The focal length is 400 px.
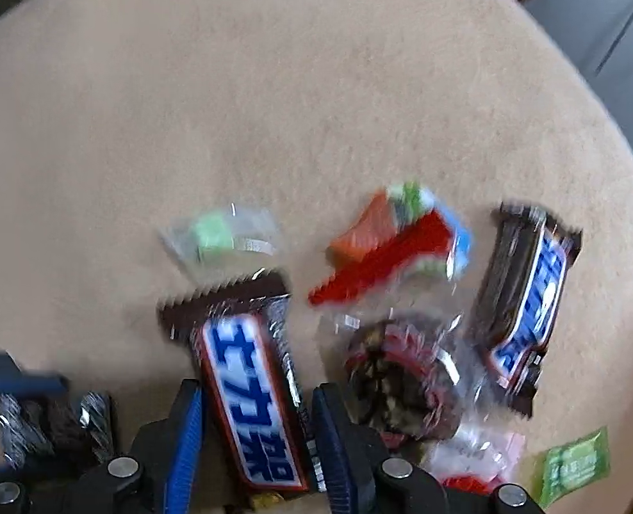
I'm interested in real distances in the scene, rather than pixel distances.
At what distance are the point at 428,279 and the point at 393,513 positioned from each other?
81mm

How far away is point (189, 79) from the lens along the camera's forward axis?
0.15m

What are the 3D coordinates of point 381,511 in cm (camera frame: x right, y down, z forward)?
(1.5, 5.0, 6.7)

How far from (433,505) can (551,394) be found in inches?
3.67

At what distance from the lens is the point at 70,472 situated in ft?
0.31

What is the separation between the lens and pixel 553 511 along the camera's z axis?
11.4cm

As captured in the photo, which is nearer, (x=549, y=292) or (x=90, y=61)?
(x=549, y=292)

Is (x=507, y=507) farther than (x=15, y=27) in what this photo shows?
No

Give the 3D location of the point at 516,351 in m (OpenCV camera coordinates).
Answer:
(0.065, 0.028, 0.114)

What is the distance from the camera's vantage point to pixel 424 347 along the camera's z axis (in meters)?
0.11

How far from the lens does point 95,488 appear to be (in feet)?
0.19

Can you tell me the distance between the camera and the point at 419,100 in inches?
6.07

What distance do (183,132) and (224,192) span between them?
0.03 metres

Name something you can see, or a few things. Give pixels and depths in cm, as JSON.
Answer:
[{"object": "chocolate bar", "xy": [252, 395], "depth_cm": 10.2}]

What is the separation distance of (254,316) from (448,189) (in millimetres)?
87

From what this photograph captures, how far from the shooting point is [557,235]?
0.420 ft

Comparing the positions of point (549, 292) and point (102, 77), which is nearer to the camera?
point (549, 292)

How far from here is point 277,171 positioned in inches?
5.45
